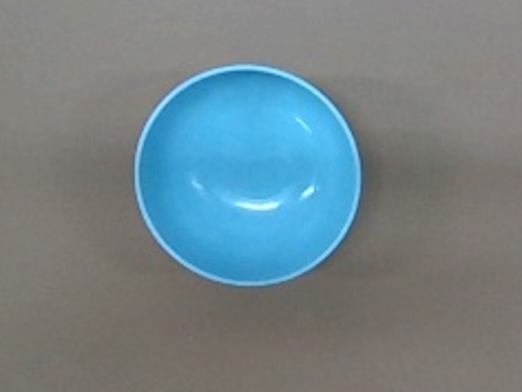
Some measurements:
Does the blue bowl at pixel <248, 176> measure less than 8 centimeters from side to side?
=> no
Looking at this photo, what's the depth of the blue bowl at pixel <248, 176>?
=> 550 millimeters
